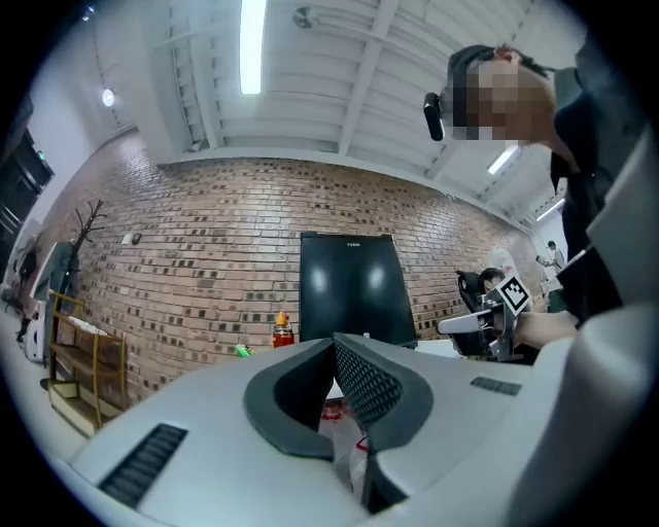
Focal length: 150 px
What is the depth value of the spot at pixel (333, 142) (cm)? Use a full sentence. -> The estimated depth of the spot at pixel (333, 142) from the camera is 164.0 centimetres.
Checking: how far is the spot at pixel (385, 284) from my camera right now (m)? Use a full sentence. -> From the viewpoint of this photo, the spot at pixel (385, 284) is 0.561 metres away.
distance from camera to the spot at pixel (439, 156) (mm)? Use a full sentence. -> The spot at pixel (439, 156) is at a depth of 1710 millimetres.
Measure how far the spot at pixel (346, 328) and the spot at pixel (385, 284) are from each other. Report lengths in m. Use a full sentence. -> As the crow flies, the spot at pixel (346, 328) to the spot at pixel (385, 284) is 0.221 metres.
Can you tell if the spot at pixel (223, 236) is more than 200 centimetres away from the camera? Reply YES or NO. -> NO
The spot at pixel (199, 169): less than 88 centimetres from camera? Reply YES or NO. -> NO
